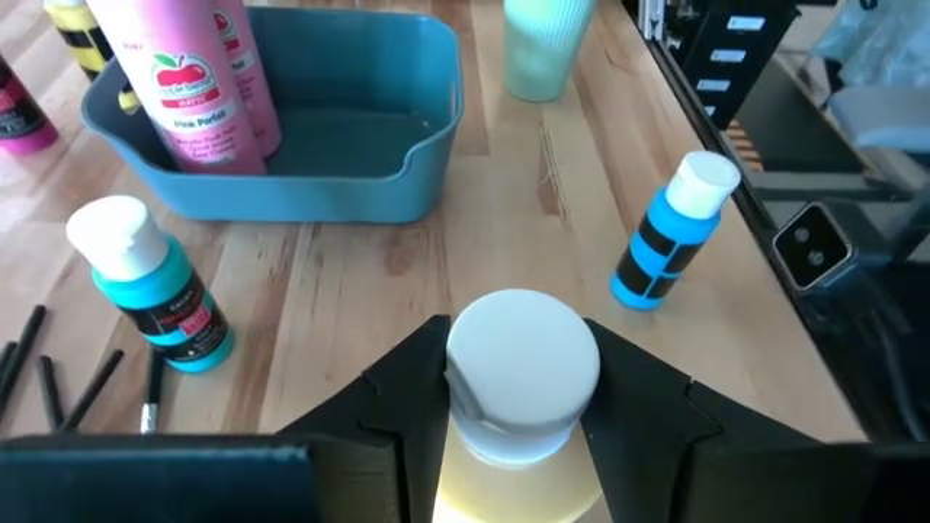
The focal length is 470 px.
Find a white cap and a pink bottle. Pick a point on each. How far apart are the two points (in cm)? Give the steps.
White cap: at (118, 237), depth ≈ 17.1 cm
Pink bottle: at (160, 31), depth ≈ 21.3 cm
Gap across the image ≈ 9.8 cm
Depth gap = 21.3 − 17.1 = 4.2 cm
Distance = √(gap across the image² + depth gap²) = √(9.8² + 4.2²) = 10.7 cm
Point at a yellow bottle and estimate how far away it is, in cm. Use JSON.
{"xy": [89, 45], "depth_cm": 32.7}
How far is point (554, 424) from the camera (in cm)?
8.0
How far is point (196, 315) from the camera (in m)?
0.216
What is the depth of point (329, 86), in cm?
35.9
